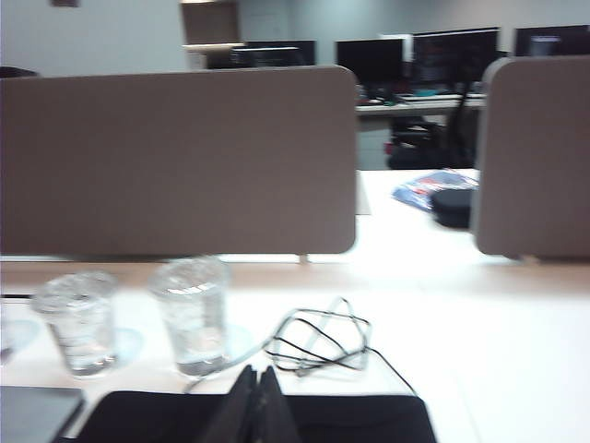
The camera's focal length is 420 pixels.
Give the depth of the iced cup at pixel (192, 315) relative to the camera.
Approx. 47.3 centimeters.
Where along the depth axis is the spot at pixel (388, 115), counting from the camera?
Approx. 381.7 centimeters.
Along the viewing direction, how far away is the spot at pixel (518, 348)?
Approx. 53.8 centimeters.
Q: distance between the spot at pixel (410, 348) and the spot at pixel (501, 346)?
Approx. 11.6 centimeters.
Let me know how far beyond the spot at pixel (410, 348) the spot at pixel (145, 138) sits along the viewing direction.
Approx. 17.0 centimeters.
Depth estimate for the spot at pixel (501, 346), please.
Approx. 54.4 centimeters.
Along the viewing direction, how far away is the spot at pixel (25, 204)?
Approx. 78.5 centimeters.
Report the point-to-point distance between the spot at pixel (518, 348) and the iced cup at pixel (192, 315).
Approx. 41.0 centimeters.
